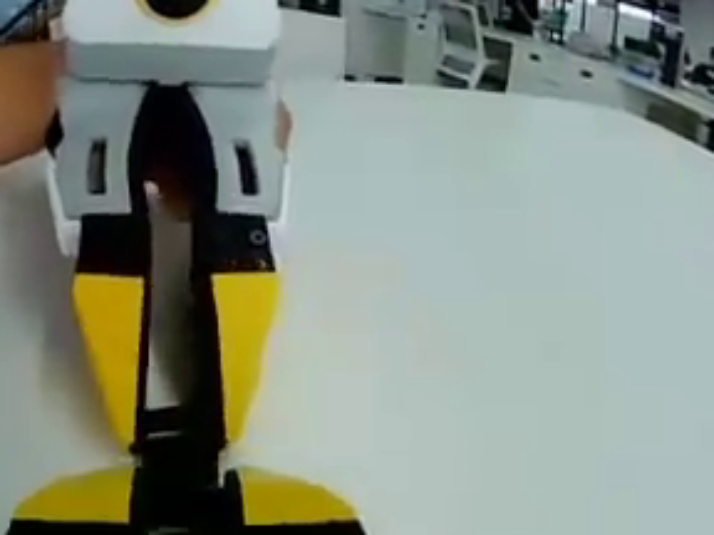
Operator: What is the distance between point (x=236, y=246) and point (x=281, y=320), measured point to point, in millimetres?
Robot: 57 mm
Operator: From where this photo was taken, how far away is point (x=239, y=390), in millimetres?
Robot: 141 mm
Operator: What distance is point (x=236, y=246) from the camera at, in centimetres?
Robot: 15.7 cm
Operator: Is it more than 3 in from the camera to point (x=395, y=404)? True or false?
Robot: true
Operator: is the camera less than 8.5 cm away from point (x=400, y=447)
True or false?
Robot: false
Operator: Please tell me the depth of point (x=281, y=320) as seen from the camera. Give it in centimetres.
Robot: 20.6 cm
